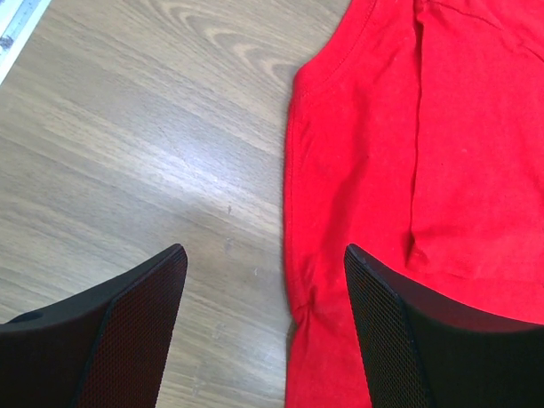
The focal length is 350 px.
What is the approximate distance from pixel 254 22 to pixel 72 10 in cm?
11.9

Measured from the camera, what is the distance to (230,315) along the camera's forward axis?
9.58 inches

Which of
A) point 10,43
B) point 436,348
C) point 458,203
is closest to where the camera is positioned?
point 436,348

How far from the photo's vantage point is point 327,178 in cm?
25.4

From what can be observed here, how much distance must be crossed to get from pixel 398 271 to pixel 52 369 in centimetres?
24.5

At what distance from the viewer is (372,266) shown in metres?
0.113

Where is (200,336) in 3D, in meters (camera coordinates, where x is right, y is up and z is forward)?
(-0.049, -0.091, 0.239)

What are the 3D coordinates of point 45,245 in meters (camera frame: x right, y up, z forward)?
(-0.144, -0.027, 0.221)

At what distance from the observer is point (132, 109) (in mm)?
232

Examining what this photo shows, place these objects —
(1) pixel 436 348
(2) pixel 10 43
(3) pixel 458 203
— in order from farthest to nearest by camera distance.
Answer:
(3) pixel 458 203 → (2) pixel 10 43 → (1) pixel 436 348

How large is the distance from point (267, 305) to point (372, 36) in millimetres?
215

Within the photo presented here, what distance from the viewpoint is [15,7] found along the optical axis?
21.9cm

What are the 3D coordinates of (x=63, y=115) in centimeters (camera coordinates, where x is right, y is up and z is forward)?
(-13.3, 5.7, 22.4)

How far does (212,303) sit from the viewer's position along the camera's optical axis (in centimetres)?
24.1

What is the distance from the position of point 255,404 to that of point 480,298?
0.198 metres

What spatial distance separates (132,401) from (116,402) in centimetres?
1.1

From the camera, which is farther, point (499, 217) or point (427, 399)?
point (499, 217)

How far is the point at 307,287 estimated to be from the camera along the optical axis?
9.77 inches

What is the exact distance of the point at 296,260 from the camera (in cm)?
24.8

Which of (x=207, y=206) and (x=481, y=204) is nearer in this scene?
(x=207, y=206)

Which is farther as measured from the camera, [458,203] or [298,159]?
[458,203]

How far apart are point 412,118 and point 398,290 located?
210 mm

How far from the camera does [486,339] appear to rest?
4.8 cm
